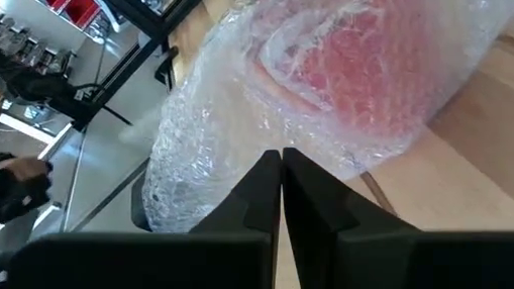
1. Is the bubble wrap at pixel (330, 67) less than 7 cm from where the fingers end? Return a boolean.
true
